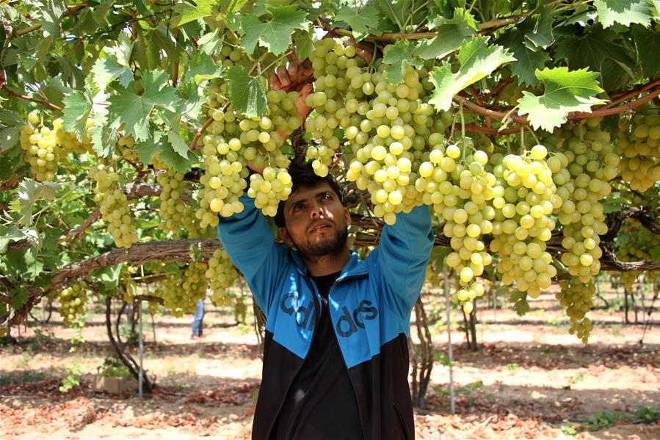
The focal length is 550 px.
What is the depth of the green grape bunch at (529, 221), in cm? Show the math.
Endpoints: (537, 144), (529, 296)
Real size ≈ 32.6 cm
Size in the image = √((537 − 529)² + (296 − 144)²) = 152 px
Depth = focal length × real size ÷ size in the image = 550 × 32.6 ÷ 152 = 118.0 cm
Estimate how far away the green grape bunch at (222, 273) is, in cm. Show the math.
Endpoints: (221, 248), (217, 306)
Real size ≈ 35.0 cm
Size in the image = √((221 − 217)² + (306 − 248)²) = 58 px
Depth = focal length × real size ÷ size in the image = 550 × 35.0 ÷ 58 = 331.9 cm
